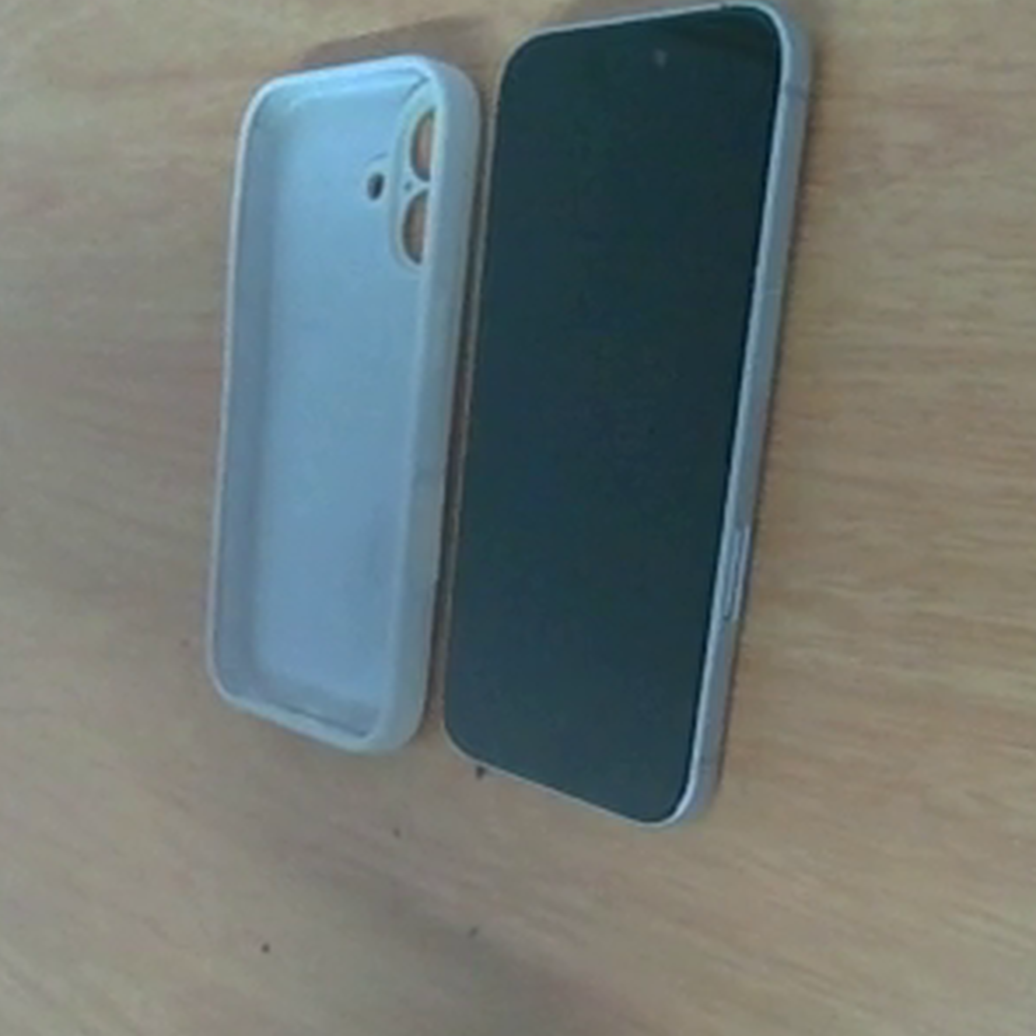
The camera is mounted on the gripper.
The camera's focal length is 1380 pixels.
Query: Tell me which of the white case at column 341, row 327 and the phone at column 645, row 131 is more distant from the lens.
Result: white case
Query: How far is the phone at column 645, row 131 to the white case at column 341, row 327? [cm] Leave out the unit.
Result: 9.8
